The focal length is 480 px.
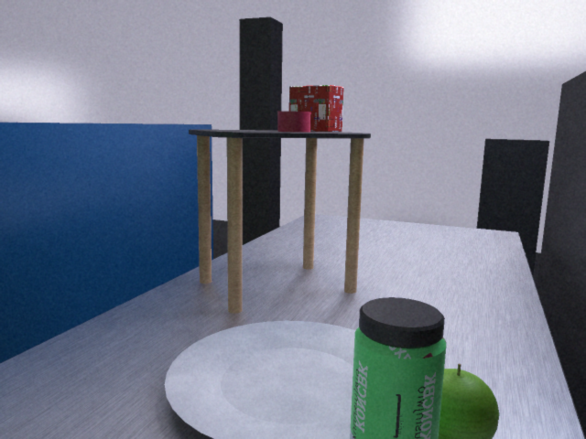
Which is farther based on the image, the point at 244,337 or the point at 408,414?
the point at 244,337

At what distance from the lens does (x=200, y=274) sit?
2.751 ft

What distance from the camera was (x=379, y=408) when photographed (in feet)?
1.060

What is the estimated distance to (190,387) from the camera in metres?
0.489

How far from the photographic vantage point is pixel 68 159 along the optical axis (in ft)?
3.466

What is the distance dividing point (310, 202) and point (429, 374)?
1.997 feet

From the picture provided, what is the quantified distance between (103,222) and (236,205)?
0.627 m

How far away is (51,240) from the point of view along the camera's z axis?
1.034 metres

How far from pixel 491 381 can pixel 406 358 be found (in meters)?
0.282

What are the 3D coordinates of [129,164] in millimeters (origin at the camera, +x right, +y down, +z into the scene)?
(-423, -143, 1242)

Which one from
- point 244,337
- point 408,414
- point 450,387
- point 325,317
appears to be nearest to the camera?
point 408,414

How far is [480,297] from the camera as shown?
0.797 metres

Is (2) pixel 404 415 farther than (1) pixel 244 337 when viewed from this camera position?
No

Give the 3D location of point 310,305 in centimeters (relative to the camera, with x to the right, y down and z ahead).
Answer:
(2.8, 13.4, 75.0)

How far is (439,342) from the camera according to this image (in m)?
0.327

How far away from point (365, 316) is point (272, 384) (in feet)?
0.737

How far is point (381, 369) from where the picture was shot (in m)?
0.318

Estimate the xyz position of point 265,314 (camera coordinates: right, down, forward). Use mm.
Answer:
(-41, 140, 710)

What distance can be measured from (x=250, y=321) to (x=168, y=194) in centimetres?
81.7

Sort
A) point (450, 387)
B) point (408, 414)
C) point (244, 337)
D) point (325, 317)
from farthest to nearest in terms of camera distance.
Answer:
point (325, 317)
point (244, 337)
point (450, 387)
point (408, 414)

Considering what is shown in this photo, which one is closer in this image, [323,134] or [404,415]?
[404,415]

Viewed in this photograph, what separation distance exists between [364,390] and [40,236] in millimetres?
895

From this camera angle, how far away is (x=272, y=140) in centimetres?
206.5
